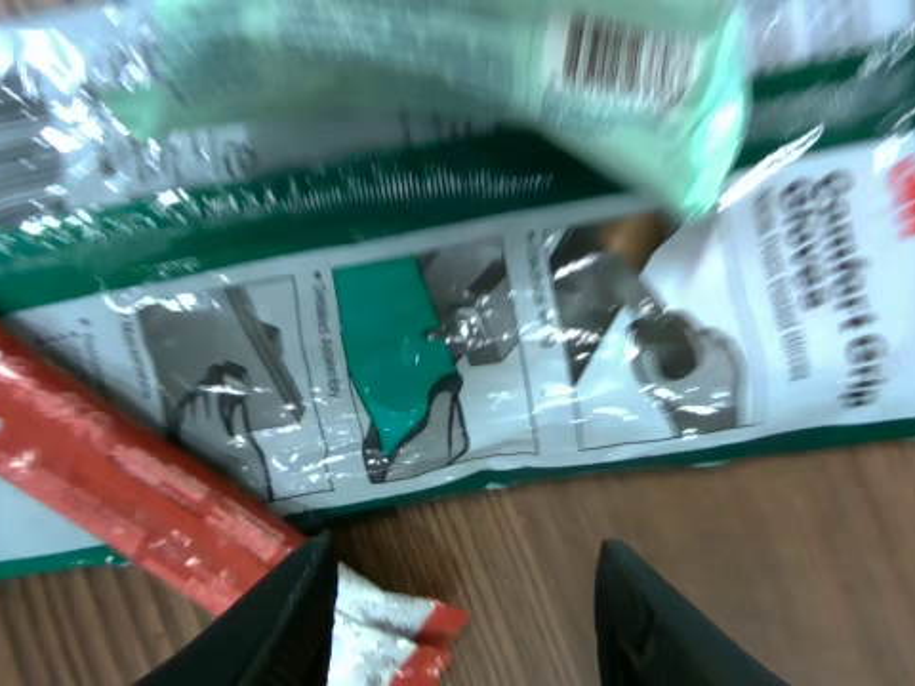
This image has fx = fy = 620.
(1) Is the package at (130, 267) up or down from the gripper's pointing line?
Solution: up
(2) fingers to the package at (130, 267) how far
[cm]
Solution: 10.7
